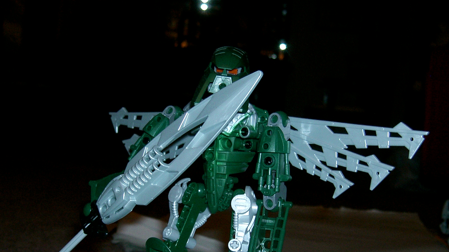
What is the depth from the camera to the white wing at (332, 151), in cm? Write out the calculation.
Opposite edges: (289, 126), (428, 133)
Physical span across the line of sight ≈ 8.8 cm
Apparent span = √((428 - 289)² + (133 - 126)²) = 139 px
Focal length ≈ 610 px
Distance from the camera = focal length × physical span / apparent span = 610 × 8.8 / 139 = 38.6 cm
